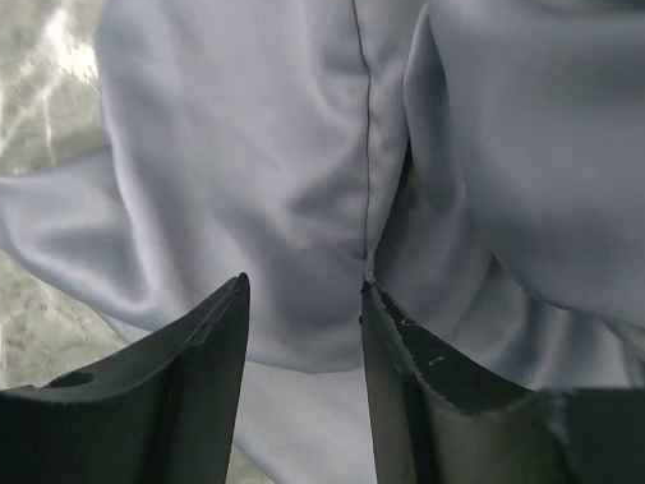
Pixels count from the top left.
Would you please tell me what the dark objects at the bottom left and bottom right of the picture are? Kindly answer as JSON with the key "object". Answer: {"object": "gripper fingers"}
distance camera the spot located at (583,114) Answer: around 9 centimetres
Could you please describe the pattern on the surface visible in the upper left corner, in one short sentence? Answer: It has a mottled, marble-like pattern with pale streaks.
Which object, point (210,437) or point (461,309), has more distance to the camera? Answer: point (461,309)
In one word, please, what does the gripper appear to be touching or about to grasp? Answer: Fabric
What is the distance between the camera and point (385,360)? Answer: around 9 centimetres
